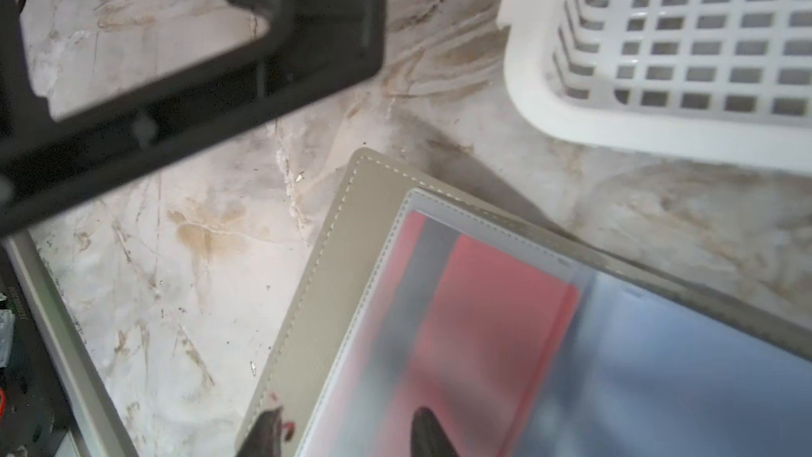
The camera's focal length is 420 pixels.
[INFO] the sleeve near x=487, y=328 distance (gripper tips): 50mm.
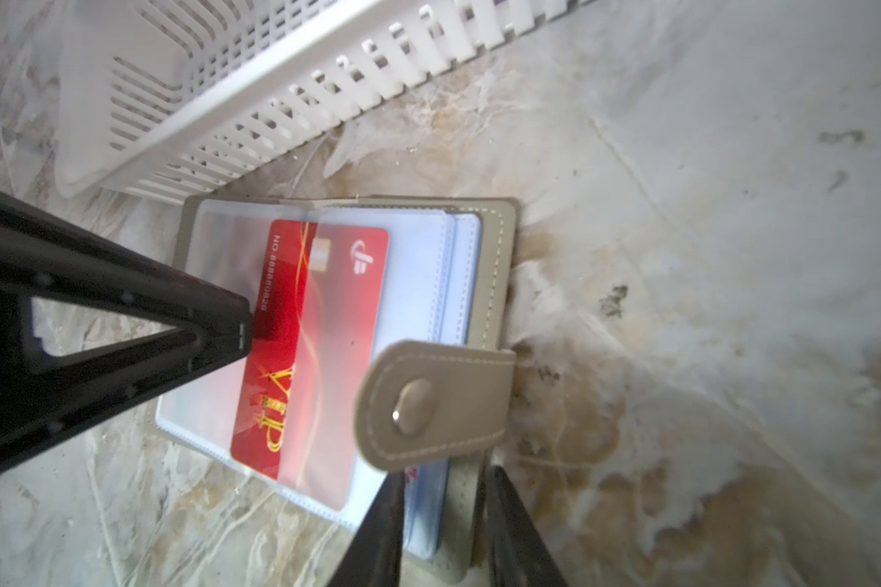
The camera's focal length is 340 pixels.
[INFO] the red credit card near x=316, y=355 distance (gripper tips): 59mm.
